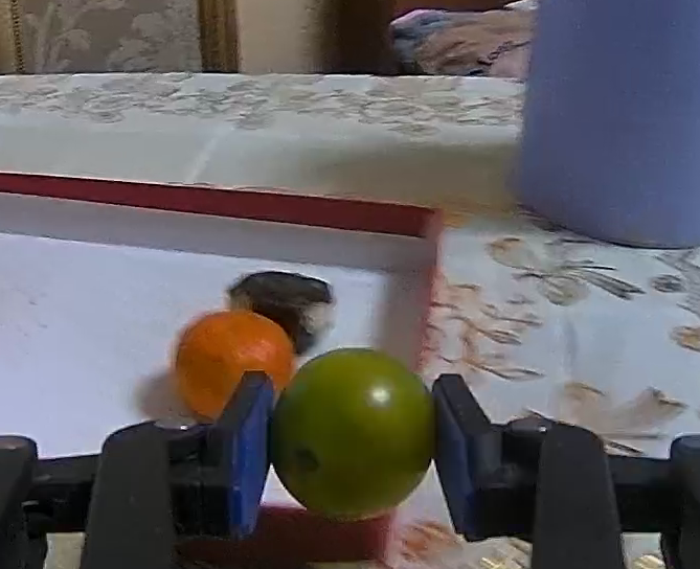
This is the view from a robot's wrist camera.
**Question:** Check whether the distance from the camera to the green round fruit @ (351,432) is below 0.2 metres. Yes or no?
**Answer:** yes

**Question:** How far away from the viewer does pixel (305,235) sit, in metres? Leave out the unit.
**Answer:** 0.367

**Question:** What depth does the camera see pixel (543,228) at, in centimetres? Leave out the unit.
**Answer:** 40.9

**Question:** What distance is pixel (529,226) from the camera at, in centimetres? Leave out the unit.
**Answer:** 41.2

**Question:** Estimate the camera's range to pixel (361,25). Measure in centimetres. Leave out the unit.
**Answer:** 125.7

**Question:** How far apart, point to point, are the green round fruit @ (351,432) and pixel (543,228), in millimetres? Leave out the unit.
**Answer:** 308

